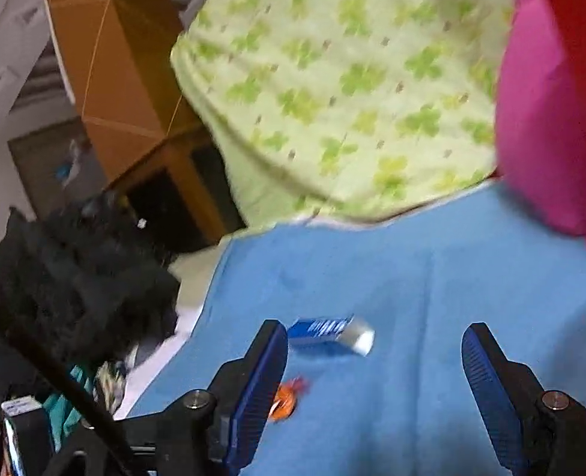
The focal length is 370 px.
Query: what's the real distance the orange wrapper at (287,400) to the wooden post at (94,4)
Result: 139.0 centimeters
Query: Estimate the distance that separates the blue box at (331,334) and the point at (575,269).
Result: 28.6 centimeters
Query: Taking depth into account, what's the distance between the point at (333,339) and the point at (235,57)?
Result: 102.8 centimeters
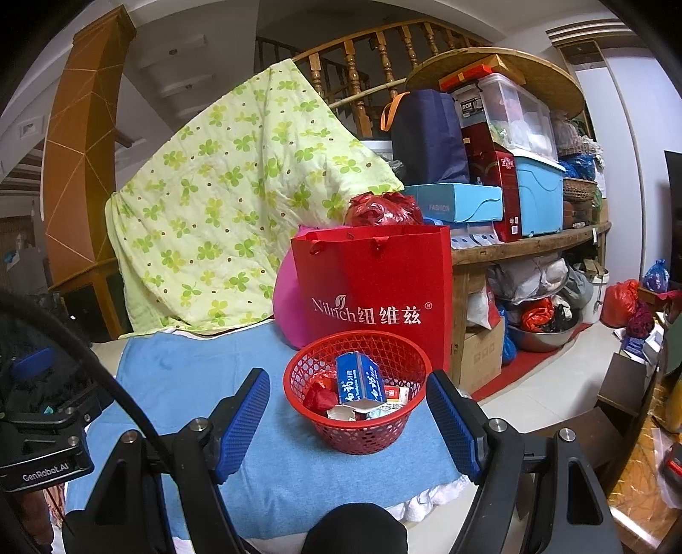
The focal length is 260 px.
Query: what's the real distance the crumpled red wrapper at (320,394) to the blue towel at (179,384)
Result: 55.7 centimeters
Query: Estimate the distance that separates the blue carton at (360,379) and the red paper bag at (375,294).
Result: 17.0 centimeters
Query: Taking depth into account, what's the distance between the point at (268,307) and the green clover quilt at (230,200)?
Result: 56.7 centimeters
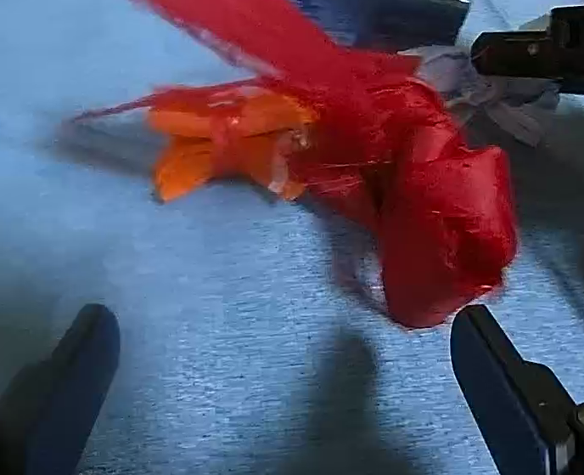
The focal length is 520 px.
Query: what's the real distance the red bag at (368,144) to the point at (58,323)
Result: 11.0 centimeters
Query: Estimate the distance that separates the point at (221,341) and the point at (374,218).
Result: 6.5 centimeters
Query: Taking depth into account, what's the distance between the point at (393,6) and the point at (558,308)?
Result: 15.1 centimeters
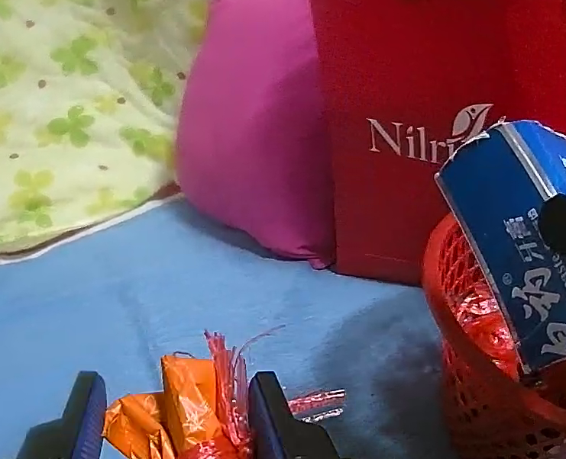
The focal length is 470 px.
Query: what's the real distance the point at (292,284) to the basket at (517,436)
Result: 33.6 centimeters
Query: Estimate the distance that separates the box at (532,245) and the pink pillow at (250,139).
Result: 43.8 centimeters
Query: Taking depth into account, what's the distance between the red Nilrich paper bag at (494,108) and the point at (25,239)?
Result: 76.9 centimeters
